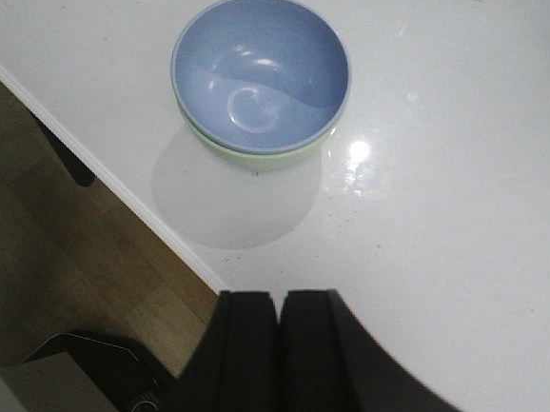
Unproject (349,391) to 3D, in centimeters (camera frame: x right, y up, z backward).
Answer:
(1.3, -3.2, -8.2)

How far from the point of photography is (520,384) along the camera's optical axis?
1.096 ft

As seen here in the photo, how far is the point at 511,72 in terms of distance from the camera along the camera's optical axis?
0.450 meters

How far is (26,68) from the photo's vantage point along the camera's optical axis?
434 mm

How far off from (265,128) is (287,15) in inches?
3.62

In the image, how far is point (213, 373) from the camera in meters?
0.085

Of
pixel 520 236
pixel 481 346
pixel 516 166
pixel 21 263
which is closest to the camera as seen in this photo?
pixel 481 346

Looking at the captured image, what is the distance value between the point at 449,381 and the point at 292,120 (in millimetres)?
231

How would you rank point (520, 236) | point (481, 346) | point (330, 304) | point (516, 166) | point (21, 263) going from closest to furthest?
point (330, 304) < point (481, 346) < point (520, 236) < point (516, 166) < point (21, 263)

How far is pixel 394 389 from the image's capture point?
0.079 meters

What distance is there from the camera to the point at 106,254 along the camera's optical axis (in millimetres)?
1158

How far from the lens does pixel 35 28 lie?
17.89 inches

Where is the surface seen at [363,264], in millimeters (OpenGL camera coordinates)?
(69, -45, -367)

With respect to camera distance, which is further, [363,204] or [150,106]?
[150,106]

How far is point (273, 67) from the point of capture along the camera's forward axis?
0.410 metres

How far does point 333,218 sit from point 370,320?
0.276 feet

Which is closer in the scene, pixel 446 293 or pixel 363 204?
pixel 446 293

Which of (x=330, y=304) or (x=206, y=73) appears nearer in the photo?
(x=330, y=304)

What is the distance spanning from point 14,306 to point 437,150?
105.5 cm

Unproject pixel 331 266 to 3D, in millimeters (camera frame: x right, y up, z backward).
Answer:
(44, -47, -365)

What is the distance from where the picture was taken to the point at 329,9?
47.8 cm

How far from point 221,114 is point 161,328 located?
0.810 meters

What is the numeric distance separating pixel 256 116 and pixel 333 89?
2.78 inches
